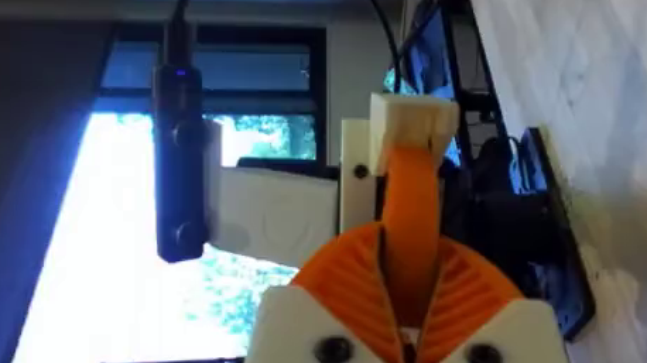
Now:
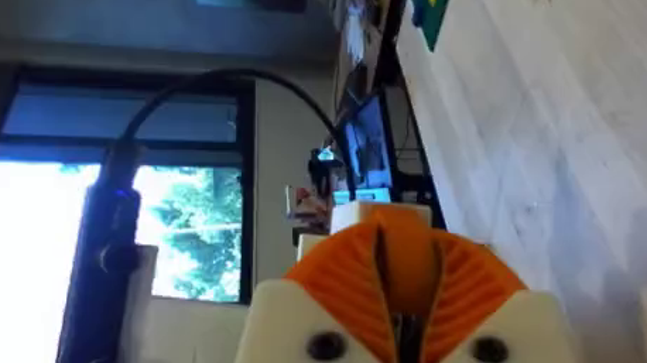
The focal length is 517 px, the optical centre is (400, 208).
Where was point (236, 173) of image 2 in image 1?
[310, 125]
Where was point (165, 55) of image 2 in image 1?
[242, 7]
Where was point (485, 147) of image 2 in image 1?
[541, 28]
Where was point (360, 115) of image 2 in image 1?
[424, 35]
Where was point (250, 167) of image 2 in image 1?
[323, 115]
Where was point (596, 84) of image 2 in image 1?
out of view
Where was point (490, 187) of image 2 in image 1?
[545, 66]
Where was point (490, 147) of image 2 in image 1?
[546, 26]
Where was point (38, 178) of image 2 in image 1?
[134, 127]
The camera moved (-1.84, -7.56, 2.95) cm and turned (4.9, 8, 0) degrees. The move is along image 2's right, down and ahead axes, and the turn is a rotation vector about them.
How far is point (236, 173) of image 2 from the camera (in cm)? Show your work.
Same point in image 1: (310, 125)
Lens distortion: small
Corrected for the turn = (310, 125) rotated by (-4.9, -8, 0) degrees = (235, 168)
Disparity in y = 168 - 173 = -5 px, too small to triangulate
Estimated depth ~ 389.6 cm
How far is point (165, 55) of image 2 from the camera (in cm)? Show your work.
Same point in image 1: (242, 7)
Lens distortion: small
Corrected for the turn = (242, 7) rotated by (-4.9, -8, 0) degrees = (165, 47)
Disparity in y = 47 - 55 = -8 px, too small to triangulate
Estimated depth ~ 399.3 cm
